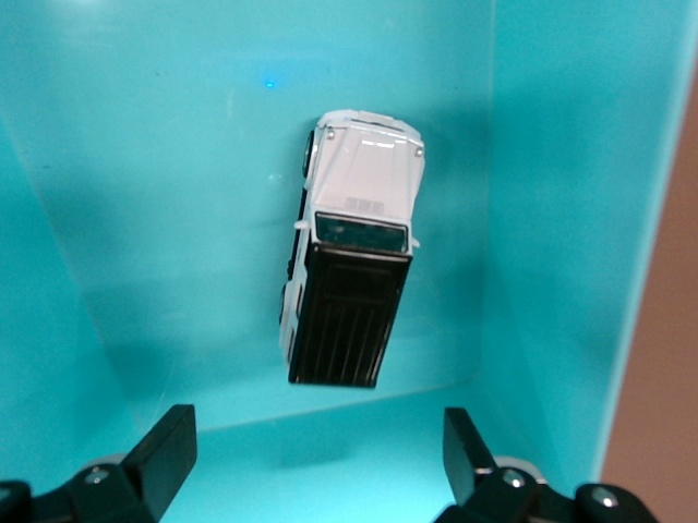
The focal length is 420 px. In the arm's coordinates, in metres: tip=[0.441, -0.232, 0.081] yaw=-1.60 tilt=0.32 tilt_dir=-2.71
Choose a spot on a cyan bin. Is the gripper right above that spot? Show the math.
Cyan bin: at (567, 218)
Where the gripper would land: (318, 373)
Gap right in the picture ≈ 0.100 m
Gap up in the picture ≈ 0.070 m
Picture right, in the arm's axes = (cos(yaw), sin(yaw)) = (cos(-1.60), sin(-1.60)) = (-0.029, -1.000)
Picture up, in the arm's axes = (-sin(yaw), cos(yaw)) = (1.000, -0.029)
Move = gap right × picture right + gap up × picture up = 0.100 × (-0.029, -1.000) + 0.070 × (1.000, -0.029) = (0.067, -0.102) m
Goal = tip + move = (0.441, -0.232) + (0.067, -0.102) = (0.508, -0.334) m
Length of the move = √(0.067² + (-0.102)²) = 0.122 m
Lined up (within 0.02 m)? 0.122 ≥ 0.02, so no
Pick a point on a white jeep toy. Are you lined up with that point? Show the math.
White jeep toy: at (351, 248)
Where the gripper would land: (318, 373)
Gap right in the picture ≈ 0.015 m
Gap up in the picture ≈ 0.059 m
Picture right, in the arm's axes = (cos(yaw), sin(yaw)) = (cos(-1.60), sin(-1.60)) = (-0.029, -1.000)
Picture up, in the arm's axes = (-sin(yaw), cos(yaw)) = (1.000, -0.029)
Move = gap right × picture right + gap up × picture up = 0.015 × (-0.029, -1.000) + 0.059 × (1.000, -0.029) = (0.059, -0.017) m
Goal = tip + move = (0.441, -0.232) + (0.059, -0.017) = (0.500, -0.249) m
Length of the move = √(0.059² + (-0.017)²) = 0.061 m
Lined up (within 0.02 m)? 0.061 ≥ 0.02, so no
